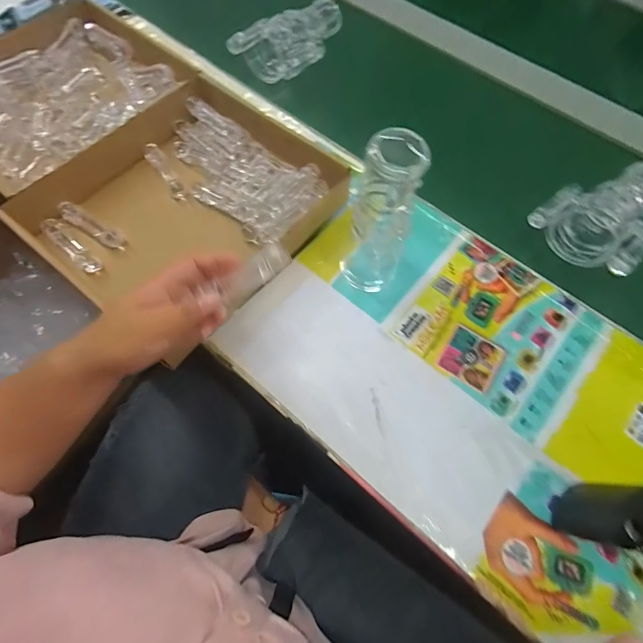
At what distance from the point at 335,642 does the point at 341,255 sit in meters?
0.454

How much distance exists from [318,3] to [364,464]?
71.5cm

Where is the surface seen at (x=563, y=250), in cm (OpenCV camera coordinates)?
(30.3, -8.9, 45.1)

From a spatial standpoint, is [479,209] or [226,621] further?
[479,209]

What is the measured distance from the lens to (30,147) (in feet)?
1.607

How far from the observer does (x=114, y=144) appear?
0.455 meters

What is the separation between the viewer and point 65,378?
11.52 inches

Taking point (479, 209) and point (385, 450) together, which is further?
point (479, 209)

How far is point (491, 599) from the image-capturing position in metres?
0.325

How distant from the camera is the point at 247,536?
0.447 m

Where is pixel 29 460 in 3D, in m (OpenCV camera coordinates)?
(-0.267, 0.127, 0.329)

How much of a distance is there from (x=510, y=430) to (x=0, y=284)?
0.890 metres

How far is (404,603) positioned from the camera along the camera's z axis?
423mm

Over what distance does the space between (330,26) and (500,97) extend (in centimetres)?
31.1

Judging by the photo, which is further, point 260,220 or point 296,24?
point 296,24

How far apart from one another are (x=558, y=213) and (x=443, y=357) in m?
0.252

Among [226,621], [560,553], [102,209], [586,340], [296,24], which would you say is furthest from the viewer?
[296,24]

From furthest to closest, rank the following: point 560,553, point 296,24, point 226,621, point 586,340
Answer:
point 296,24 → point 586,340 → point 560,553 → point 226,621

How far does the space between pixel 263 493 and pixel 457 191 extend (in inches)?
23.62

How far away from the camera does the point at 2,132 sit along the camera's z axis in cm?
49.4

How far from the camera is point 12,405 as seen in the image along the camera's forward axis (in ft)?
1.020

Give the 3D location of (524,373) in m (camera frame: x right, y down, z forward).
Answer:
(0.229, 0.058, 0.407)

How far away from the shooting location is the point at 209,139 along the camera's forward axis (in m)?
0.500
